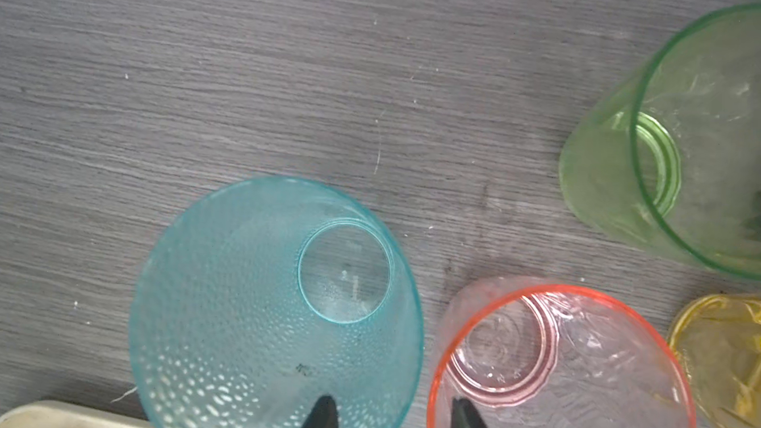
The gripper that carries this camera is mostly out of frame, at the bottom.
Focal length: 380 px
**Question:** How far in front of the end effector tip, along its axis, is the tall blue tumbler in centimetres? A rough figure will do.
**Answer:** About 10 centimetres.

**Question:** Does the tall blue tumbler sit on the left-hand side of the gripper in this picture? Answer yes or no.
**Answer:** Yes.

